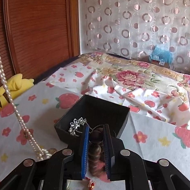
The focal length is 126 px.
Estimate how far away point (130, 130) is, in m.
0.305
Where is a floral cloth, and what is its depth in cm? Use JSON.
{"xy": [157, 135], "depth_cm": 28.7}
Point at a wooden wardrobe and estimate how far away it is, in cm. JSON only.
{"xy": [25, 20], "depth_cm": 72.9}
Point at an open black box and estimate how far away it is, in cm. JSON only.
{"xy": [96, 110], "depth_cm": 33.3}
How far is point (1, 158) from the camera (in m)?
0.224
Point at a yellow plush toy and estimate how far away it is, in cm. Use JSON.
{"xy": [4, 96], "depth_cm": 57.0}
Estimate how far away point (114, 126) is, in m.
0.309
